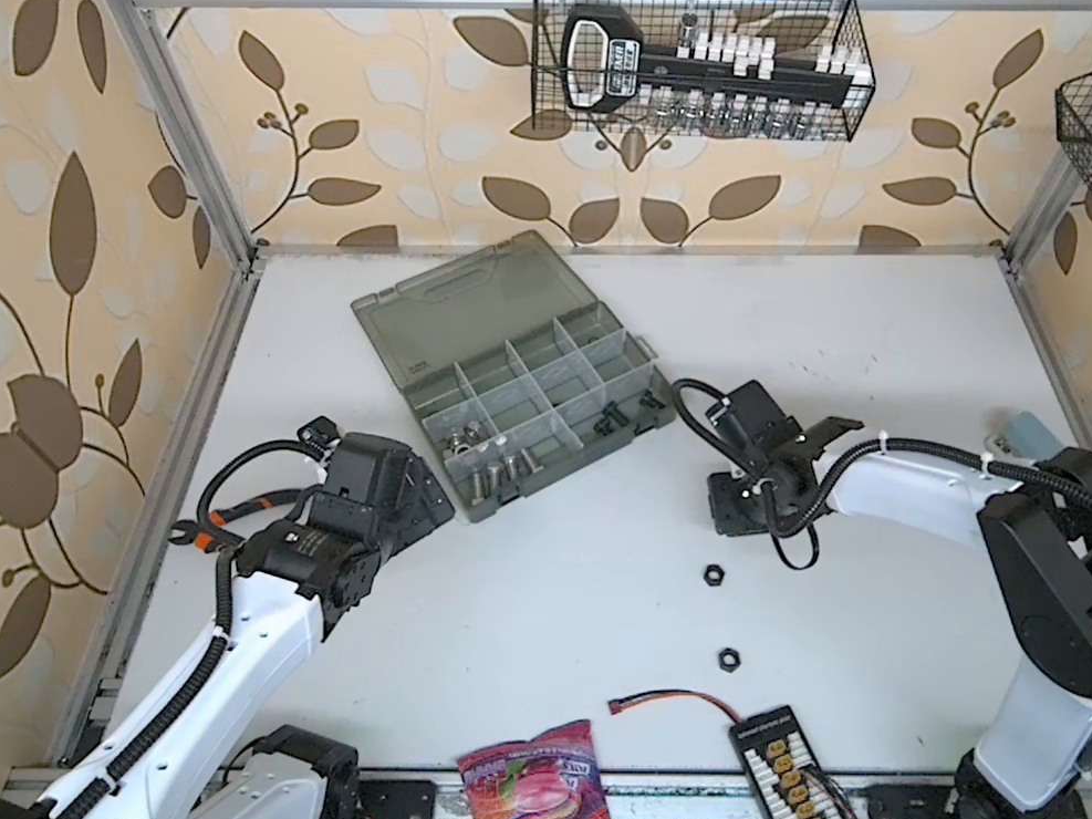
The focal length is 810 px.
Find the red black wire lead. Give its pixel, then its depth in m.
(614, 704), 0.824 m
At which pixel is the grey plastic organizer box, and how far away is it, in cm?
(511, 370), 108.2 cm
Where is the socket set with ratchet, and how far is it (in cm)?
(690, 83), 85.0 cm
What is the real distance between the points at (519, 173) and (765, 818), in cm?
82.6
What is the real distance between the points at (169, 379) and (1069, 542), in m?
1.03
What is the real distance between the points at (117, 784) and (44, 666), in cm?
52.3
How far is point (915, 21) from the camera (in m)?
0.98
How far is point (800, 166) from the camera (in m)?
1.15
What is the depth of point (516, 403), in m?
1.06
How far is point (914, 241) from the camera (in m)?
1.26
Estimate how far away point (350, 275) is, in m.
1.21
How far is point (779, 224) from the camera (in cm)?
122.6
